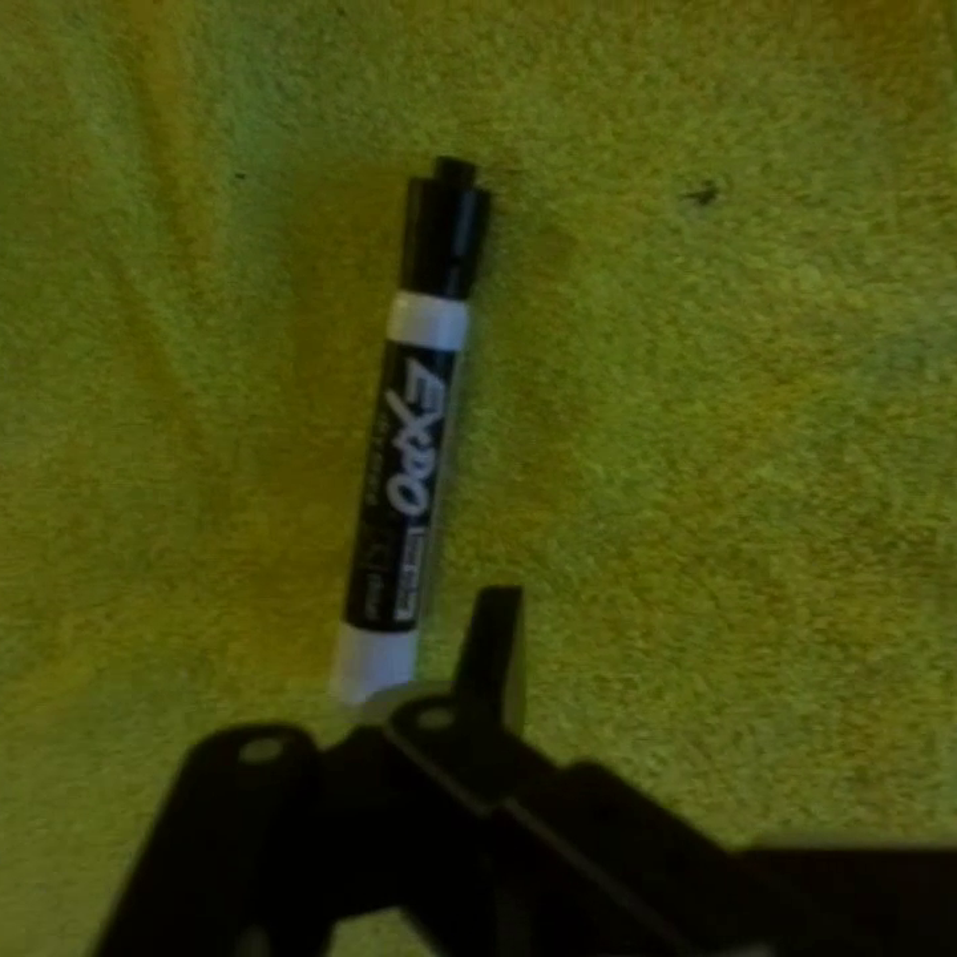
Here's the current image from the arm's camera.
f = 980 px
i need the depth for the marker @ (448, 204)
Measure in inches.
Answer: 8.0 inches.
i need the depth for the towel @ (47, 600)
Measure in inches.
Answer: 10.0 inches.
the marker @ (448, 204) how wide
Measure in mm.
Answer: 17 millimeters.
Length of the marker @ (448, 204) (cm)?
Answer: 12.1 centimeters.
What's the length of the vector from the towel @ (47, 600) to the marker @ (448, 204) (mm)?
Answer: 152 millimeters.
